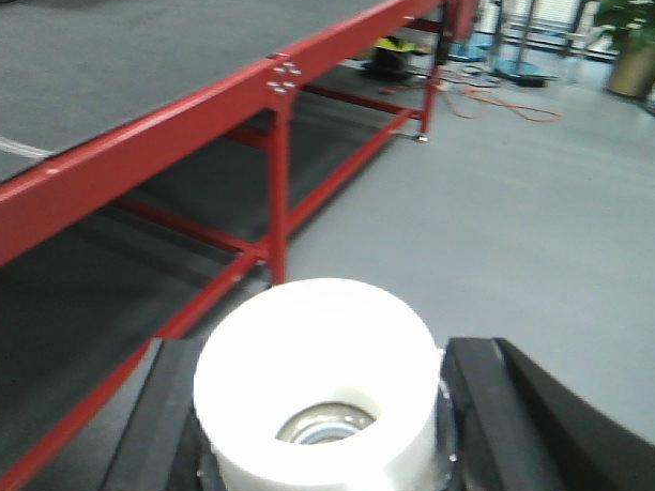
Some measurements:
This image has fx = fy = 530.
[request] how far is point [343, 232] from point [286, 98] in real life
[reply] 3 ft
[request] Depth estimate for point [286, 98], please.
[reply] 4 ft
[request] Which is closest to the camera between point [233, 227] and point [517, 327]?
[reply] Point [517, 327]
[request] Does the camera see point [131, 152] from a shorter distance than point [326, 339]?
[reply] No
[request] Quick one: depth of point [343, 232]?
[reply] 7 ft
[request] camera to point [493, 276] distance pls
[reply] 6 ft
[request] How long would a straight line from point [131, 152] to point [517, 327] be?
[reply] 4 ft
